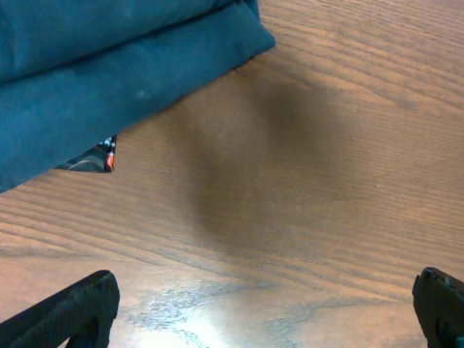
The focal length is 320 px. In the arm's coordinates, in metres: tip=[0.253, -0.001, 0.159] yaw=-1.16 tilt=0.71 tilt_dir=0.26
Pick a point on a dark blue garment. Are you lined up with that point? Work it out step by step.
Dark blue garment: pixel (31, 120)
Spot straight below the gripper: (238, 265)
Offset right in the image ~ -0.132 m
Offset up in the image ~ 0.086 m
Image right, in the arm's axes = (cos(yaw), sin(yaw)) = (cos(-1.16), sin(-1.16)) = (0.399, -0.917)
Image up, in the arm's axes = (-sin(yaw), cos(yaw)) = (0.917, 0.399)
Move = offset right * image right + offset up * image up = -0.132 * (0.399, -0.917) + 0.086 * (0.917, 0.399) = (0.026, 0.155) m
New position = tip + move = (0.253, -0.001) + (0.026, 0.155) = (0.279, 0.154) m
Length of the move = sqrt(0.026**2 + 0.155**2) = 0.157 m
Lined up (within 0.02 m)? 0.157 >= 0.02, so no
